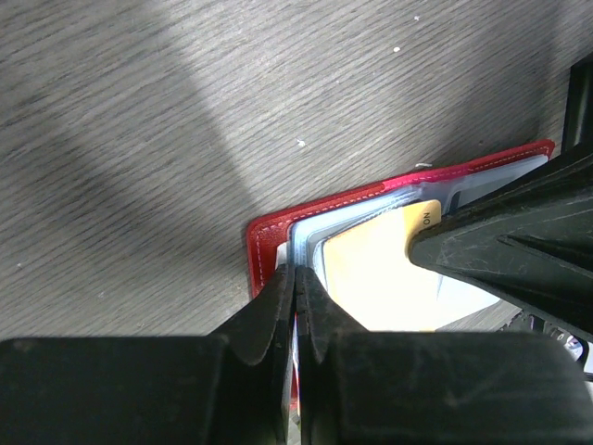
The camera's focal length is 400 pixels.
1. Range to the red cover seen at (262, 252) (inches)? Tell me briefly.
Somewhere near 5.5 in.
2. How far away does pixel (245, 216) sit from the point where this was shot (inches)? Tell me briefly.
5.3 in from the camera.
3. Find the real distance, not the image one, between pixel (245, 216) and the red cover seen at (262, 252). [inches] Tell me briefly.
Just about 0.6 in.
4. How much distance separates the camera from pixel (63, 133) (inches)? Tell me briefly.
The camera is 3.8 in from pixel (63, 133).
5. Looking from the camera, how much further away is pixel (416, 207) than pixel (59, 325) (inches)? Tell me briefly.
Roughly 1.7 in.
6. Need depth of pixel (48, 120) from the camera. [inches] Tell me briefly.
It's roughly 3.7 in from the lens.
